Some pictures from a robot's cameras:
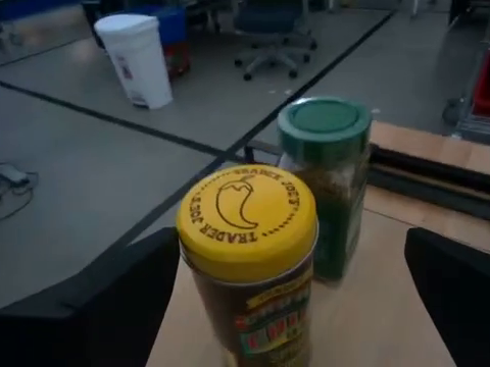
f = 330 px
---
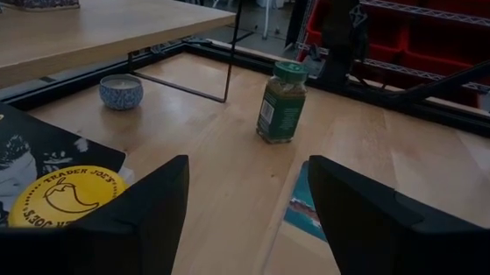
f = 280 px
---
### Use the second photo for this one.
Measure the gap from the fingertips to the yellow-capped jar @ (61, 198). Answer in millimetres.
81 mm

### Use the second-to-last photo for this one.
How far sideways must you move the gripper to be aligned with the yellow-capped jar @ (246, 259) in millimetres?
left 15 mm

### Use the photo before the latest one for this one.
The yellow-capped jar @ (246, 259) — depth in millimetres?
94 mm

